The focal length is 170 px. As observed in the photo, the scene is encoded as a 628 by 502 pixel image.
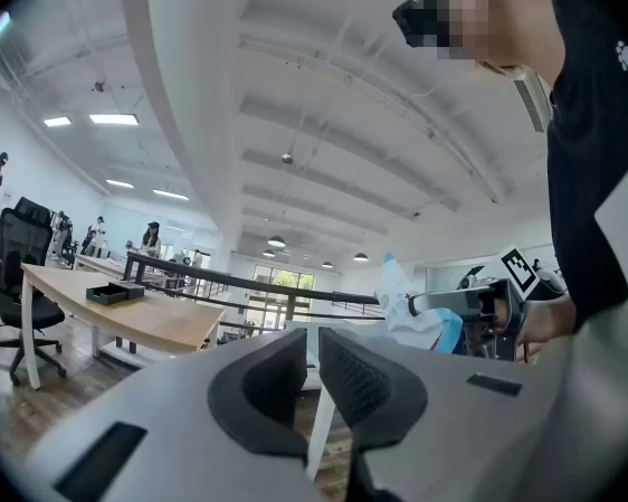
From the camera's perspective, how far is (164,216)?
16.587 ft

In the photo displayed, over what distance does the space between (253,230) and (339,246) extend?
388.0 centimetres

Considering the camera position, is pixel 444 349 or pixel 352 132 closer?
pixel 444 349

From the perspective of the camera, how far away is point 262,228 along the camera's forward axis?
6.925 metres

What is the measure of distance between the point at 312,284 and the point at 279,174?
4.679 metres

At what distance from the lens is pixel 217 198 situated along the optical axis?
317.3 cm

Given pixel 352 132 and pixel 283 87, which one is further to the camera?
pixel 352 132

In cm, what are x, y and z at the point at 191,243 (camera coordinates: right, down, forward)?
(-444.9, -24.7, 537.8)

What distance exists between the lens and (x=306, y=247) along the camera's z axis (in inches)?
287.16

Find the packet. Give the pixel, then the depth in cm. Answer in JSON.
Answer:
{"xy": [406, 302], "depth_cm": 16.6}

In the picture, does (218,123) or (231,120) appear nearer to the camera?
(218,123)

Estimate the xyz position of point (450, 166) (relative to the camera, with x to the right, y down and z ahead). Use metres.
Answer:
(2.849, -1.746, 2.669)

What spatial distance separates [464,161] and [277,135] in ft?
11.911

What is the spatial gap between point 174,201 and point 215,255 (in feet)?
8.473

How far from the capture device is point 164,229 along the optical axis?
16.717 feet

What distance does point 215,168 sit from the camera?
2.479 m

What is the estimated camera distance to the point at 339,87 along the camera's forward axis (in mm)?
1820

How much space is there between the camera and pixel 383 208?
4857 millimetres
